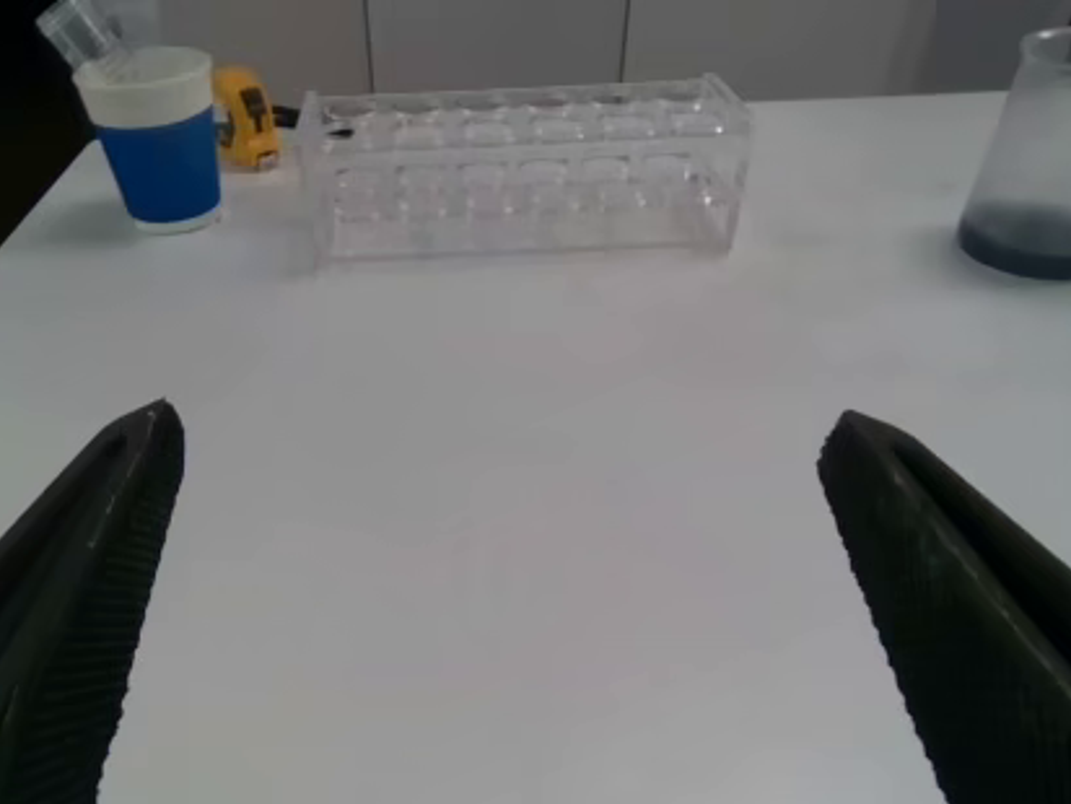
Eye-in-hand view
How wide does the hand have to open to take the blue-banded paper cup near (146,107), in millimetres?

64 mm

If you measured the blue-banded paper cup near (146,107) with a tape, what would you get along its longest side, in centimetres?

It measures roughly 11 cm.

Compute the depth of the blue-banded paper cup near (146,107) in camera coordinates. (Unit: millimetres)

Maybe 463 mm.

